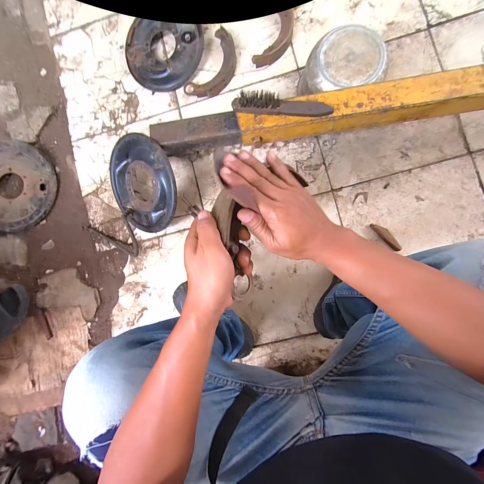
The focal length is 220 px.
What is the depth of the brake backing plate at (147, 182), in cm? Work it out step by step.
Edge pixels: (127, 134), (160, 231)
Physical size across the line of sight ≈ 30.0 cm
Apparent size = √((160 − 127)² + (231 − 134)²) = 102 px
Depth = focal length × physical size ÷ apparent size = 220 × 30.0 ÷ 102 = 64.7 cm
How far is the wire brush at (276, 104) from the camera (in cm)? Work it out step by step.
Edge pixels: (231, 102), (333, 107)
Physical size across the line of sight ≈ 23.8 cm
Apparent size = √((333 − 231)² + (107 − 102)²) = 102 px
Depth = focal length × physical size ÷ apparent size = 220 × 23.8 ÷ 102 = 51.3 cm
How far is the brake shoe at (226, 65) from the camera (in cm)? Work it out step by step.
Edge pixels: (226, 30), (188, 95)
Physical size across the line of sight ≈ 24.5 cm
Apparent size = √((226 − 188)² + (95 − 30)²) = 75 px
Depth = focal length × physical size ÷ apparent size = 220 × 24.5 ÷ 75 = 71.9 cm
